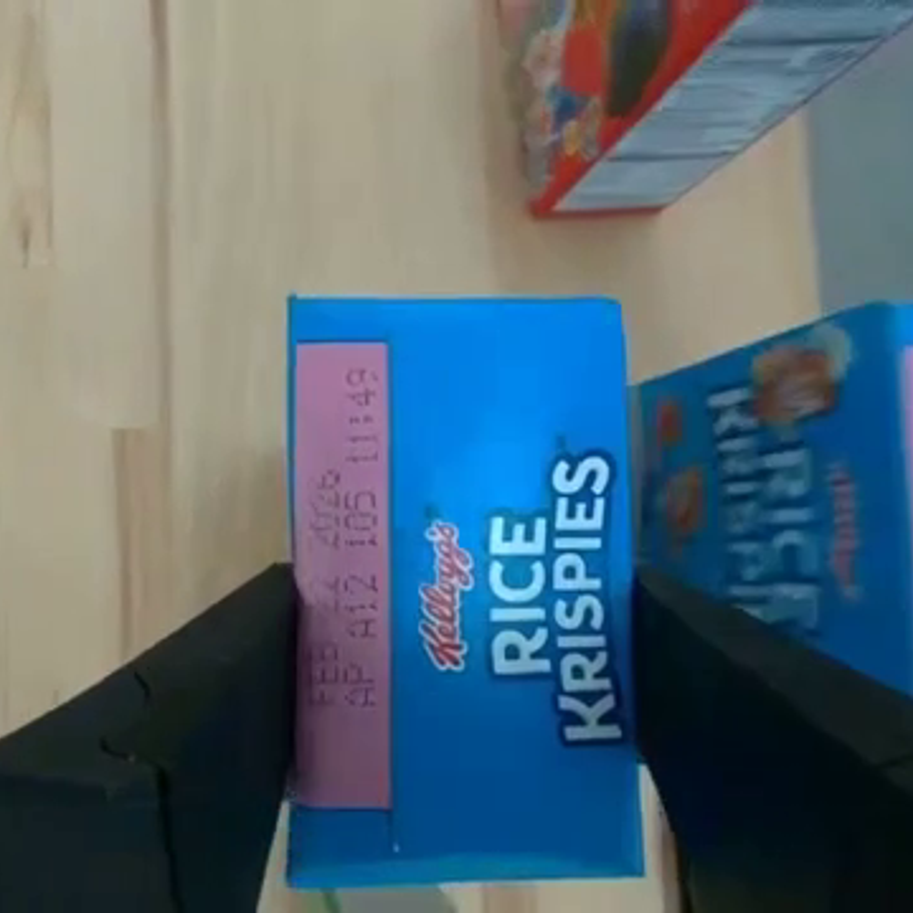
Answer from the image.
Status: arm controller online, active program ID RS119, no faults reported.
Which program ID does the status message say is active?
The active program ID is RS119.
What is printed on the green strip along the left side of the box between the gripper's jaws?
The strip is pink, with a printed date code.
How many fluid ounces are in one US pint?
16 fluid ounces
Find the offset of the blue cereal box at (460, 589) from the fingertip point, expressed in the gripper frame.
Left 0.2 cm, up 0.8 cm, back 1.2 cm
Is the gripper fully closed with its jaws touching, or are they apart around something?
Apart, around a box.
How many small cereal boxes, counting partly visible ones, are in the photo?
There are three boxes in view.
